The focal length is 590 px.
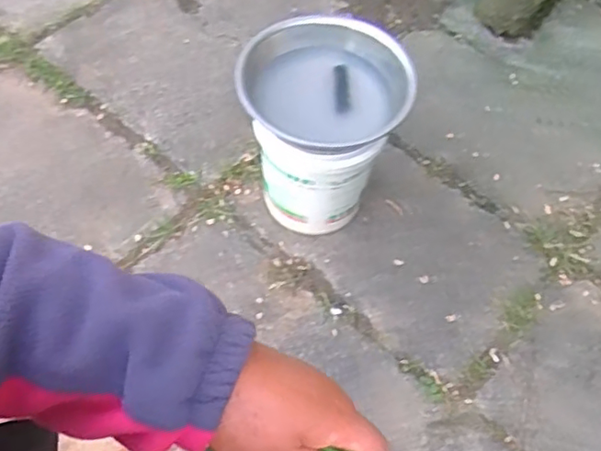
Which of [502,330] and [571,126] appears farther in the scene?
[571,126]

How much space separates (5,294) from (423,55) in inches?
71.87

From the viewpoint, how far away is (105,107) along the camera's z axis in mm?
1791

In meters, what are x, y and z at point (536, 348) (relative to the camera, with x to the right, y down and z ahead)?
(0.583, 0.304, 1.467)

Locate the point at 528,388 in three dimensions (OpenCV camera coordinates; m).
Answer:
(0.545, 0.390, 1.416)

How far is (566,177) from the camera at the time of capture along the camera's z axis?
1.748 m

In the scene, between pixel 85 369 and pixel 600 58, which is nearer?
pixel 85 369

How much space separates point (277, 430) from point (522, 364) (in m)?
1.280

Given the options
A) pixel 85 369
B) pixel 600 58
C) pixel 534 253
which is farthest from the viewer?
pixel 600 58

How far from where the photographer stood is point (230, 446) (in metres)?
0.314

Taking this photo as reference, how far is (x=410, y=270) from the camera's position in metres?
1.554

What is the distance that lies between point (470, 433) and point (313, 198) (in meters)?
0.649

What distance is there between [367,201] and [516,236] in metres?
0.426

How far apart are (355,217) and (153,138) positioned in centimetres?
64.8

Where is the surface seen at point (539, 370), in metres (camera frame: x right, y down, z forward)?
(0.582, 0.353, 1.442)

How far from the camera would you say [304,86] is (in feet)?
4.457

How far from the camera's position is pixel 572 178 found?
1.749 meters

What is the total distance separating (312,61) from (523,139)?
2.628 feet

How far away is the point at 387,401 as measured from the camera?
137.6 centimetres

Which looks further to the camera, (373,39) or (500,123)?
(500,123)

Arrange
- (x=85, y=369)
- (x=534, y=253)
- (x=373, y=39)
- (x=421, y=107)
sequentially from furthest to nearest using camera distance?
(x=421, y=107), (x=534, y=253), (x=373, y=39), (x=85, y=369)

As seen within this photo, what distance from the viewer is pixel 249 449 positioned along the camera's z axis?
314mm

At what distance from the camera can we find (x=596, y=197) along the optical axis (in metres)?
1.723
